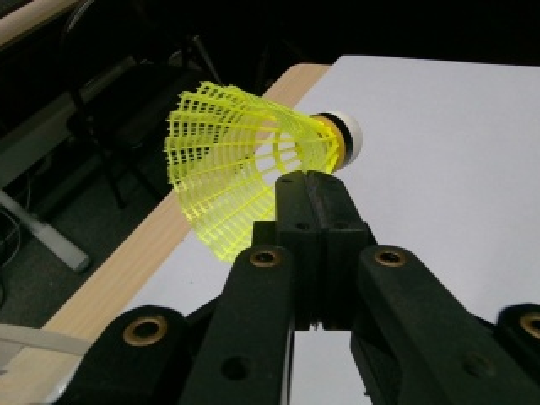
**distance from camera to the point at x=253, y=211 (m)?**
0.181 meters

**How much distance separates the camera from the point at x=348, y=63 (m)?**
0.559 meters

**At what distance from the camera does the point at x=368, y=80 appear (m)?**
0.517 meters

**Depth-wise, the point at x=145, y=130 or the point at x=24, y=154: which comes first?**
the point at x=145, y=130

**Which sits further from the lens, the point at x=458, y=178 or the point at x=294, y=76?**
the point at x=294, y=76

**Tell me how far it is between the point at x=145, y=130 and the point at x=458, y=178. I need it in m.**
0.905 meters

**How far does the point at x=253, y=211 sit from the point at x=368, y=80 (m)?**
0.409 meters

